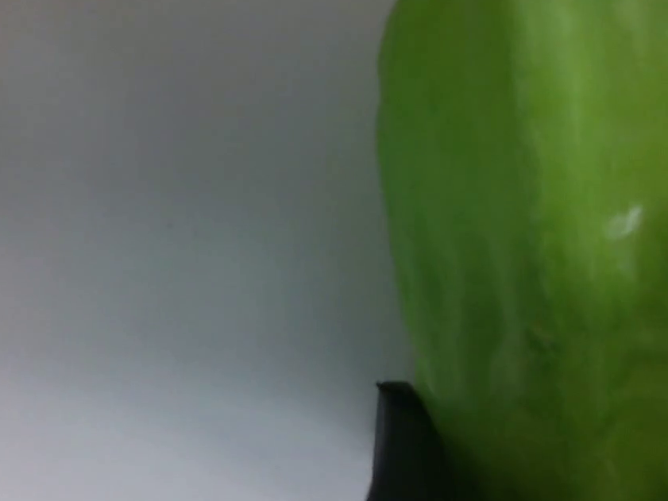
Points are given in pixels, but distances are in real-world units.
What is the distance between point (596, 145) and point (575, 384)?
2.6 centimetres

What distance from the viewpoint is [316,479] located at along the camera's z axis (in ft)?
0.419

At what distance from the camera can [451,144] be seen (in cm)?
8.7

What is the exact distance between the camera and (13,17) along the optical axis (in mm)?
121

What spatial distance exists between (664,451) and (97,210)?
0.093m

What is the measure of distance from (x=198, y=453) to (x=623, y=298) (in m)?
0.080

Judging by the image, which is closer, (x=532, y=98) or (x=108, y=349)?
(x=532, y=98)

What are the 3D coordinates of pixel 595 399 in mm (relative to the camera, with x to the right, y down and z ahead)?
(28, 16, 80)

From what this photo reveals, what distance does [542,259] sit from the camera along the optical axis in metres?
0.080

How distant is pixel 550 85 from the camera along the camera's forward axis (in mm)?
78

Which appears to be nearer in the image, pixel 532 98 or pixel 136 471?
pixel 532 98

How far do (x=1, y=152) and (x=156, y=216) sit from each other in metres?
0.029

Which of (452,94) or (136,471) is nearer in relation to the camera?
(452,94)

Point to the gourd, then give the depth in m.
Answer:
(574,242), 0.079 m

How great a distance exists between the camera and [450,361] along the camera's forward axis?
9.2 cm

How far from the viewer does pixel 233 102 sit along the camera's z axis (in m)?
0.121

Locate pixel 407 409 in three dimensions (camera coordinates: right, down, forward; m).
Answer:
(0.011, 0.024, 0.109)

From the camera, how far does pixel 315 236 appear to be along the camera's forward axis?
12.3 centimetres
